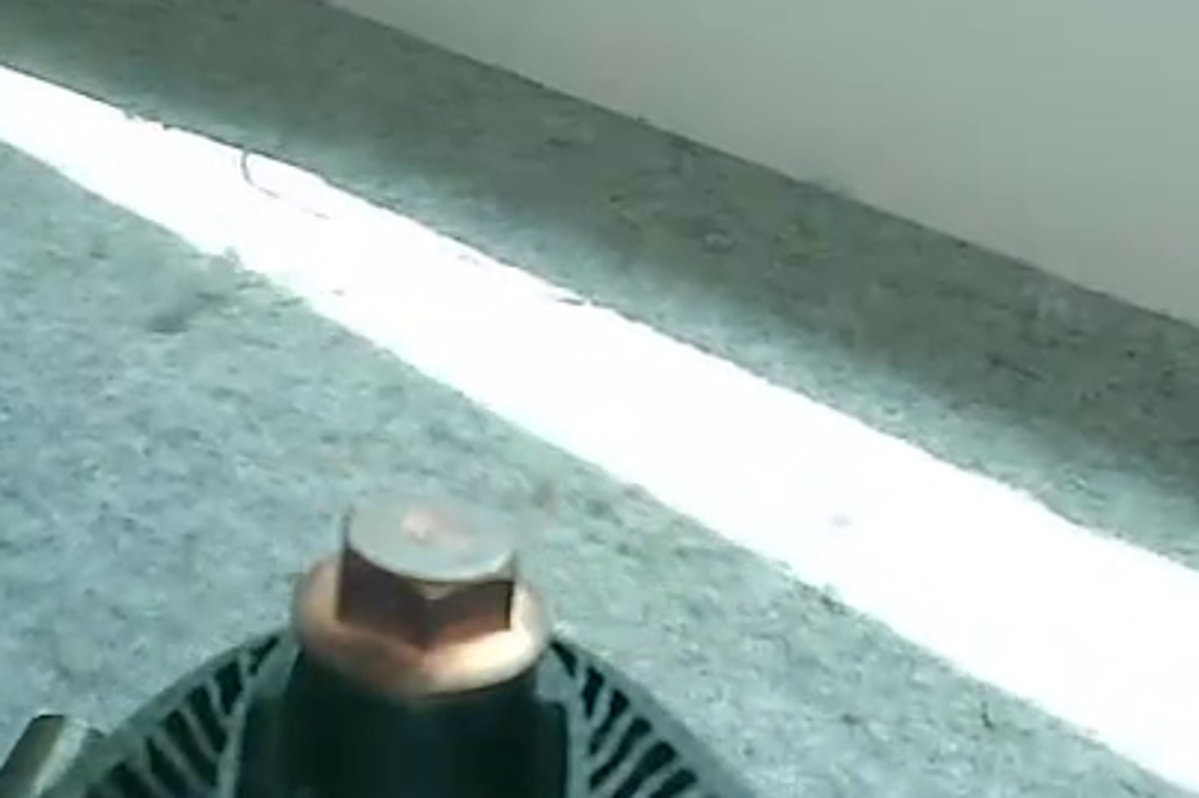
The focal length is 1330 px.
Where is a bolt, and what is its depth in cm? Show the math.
Position in the image: (425, 576)
Endpoints: (338, 568), (513, 581)
Size in the image = sqrt((513 - 338)^2 + (581 - 568)^2) = 175 px
Physical size: about 1.4 cm
Depth = focal length * physical size / size in the image = 1330 * 1.4 / 175 = 10.6 cm
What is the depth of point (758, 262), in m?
0.437
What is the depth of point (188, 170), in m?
0.446
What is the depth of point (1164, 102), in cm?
41.4
